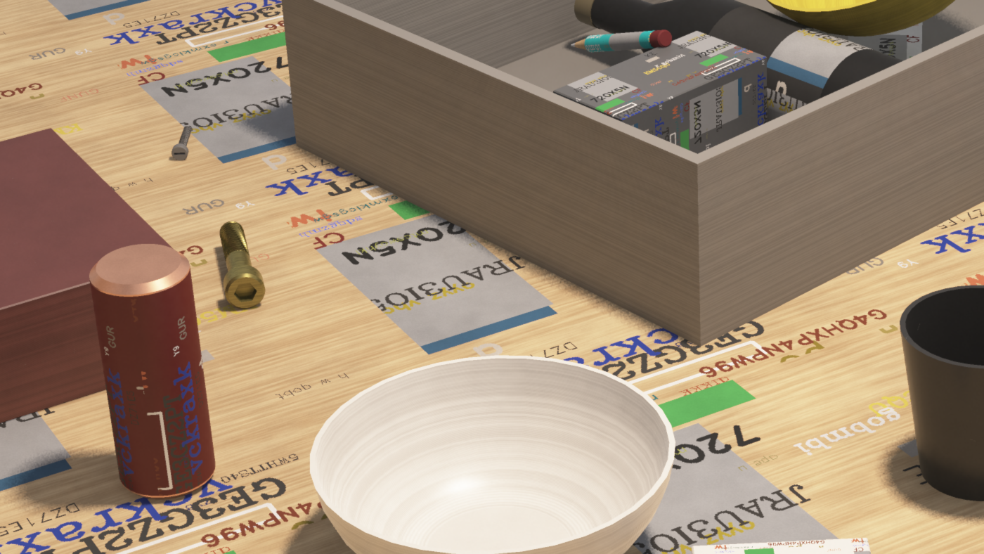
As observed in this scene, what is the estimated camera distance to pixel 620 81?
161.7 cm

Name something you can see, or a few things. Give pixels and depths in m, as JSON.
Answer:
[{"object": "bolt", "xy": [181, 147], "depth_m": 1.724}, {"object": "marker", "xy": [625, 41], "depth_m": 1.690}]

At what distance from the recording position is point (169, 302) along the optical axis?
4.263ft

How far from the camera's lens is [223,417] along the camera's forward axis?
1427 millimetres

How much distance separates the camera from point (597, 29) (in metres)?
1.884

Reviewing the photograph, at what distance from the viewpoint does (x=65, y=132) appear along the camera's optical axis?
1.782 metres

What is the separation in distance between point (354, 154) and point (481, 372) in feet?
1.247

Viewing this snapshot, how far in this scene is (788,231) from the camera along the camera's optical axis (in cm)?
148.6

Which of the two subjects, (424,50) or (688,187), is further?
(424,50)

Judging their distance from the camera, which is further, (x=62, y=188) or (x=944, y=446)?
(x=62, y=188)

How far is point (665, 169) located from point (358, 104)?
0.301 meters

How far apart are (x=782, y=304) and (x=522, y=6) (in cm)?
41.6

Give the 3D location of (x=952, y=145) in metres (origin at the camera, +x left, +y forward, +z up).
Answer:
(-0.290, 1.566, 0.083)

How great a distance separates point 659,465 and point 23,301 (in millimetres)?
387

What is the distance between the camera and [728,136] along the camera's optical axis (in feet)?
5.383

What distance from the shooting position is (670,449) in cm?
125.1

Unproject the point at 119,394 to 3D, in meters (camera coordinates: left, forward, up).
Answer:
(0.198, 1.325, -0.063)

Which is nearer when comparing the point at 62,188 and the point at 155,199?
the point at 62,188
